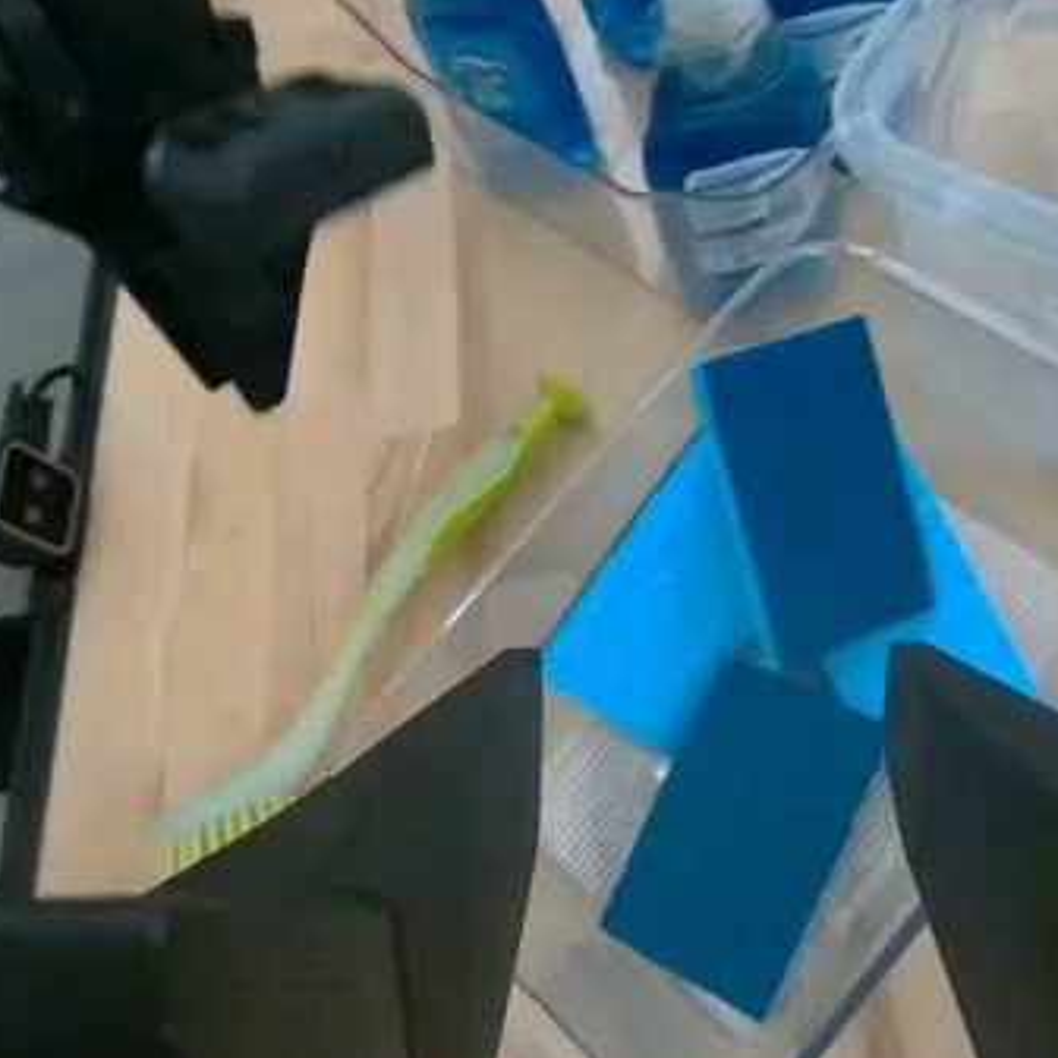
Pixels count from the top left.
Q1. Suppose the image is mirrored across its horizontal midline. Is the blue sponge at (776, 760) then left or right of centre?
A1. Right

Q2. If you covered the right half of this photo with your hand, would most of the blue sponge still be visible?
A2. No

